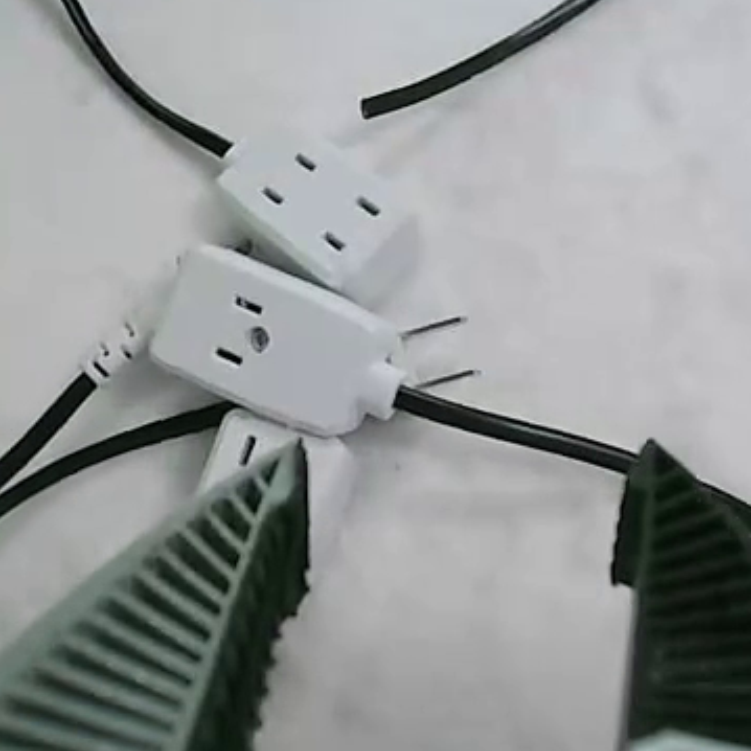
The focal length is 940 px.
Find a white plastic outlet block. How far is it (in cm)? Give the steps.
Pixel: (323, 218)
Opposite edges: (231, 153), (401, 275)
Apparent span = √((401 − 231)² + (275 − 153)²) = 209 px
True span ≈ 5.2 cm
Depth = focal length × true span / apparent span = 940 × 5.2 / 209 = 23.4 cm
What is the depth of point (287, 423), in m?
0.214
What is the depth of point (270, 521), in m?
0.109
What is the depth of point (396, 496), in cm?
21.8
